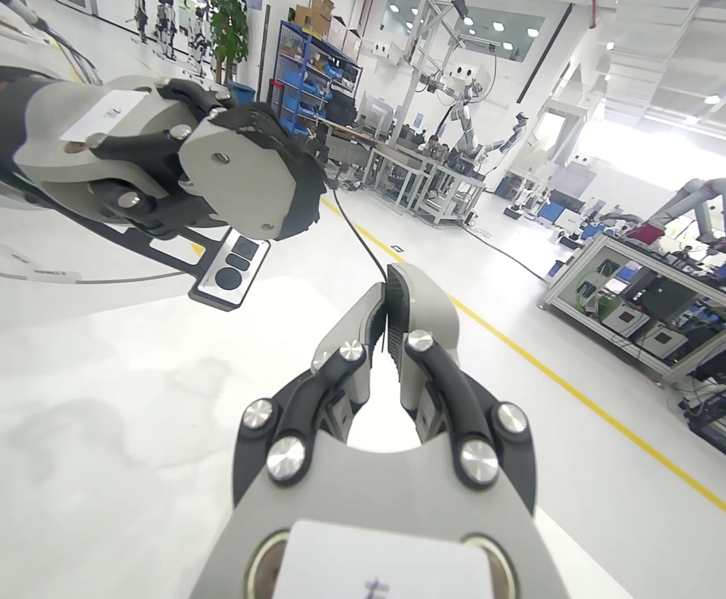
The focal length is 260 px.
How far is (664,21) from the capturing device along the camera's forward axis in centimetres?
311.7

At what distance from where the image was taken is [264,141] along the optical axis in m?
0.097

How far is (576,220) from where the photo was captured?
17.426 feet

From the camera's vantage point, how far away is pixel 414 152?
3851 millimetres

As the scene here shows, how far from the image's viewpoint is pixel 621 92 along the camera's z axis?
15.132 ft

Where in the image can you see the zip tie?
[355,231]

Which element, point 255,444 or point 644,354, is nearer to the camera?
point 255,444

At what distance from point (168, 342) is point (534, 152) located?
6.799 metres

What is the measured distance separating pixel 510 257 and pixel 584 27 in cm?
412.6

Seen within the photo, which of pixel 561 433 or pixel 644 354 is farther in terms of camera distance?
pixel 644 354

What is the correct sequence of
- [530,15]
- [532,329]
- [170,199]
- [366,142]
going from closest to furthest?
[170,199], [532,329], [366,142], [530,15]

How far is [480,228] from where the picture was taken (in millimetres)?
4771

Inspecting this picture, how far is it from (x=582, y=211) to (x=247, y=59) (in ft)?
22.989

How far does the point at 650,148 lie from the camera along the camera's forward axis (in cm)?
468.4

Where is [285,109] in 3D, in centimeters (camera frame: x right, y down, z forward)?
(-181.3, -308.3, 455.4)

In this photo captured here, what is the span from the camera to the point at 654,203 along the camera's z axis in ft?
14.457

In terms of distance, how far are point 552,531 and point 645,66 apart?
6.321 metres

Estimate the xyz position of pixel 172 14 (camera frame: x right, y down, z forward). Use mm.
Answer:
(-3831, -4780, 4513)
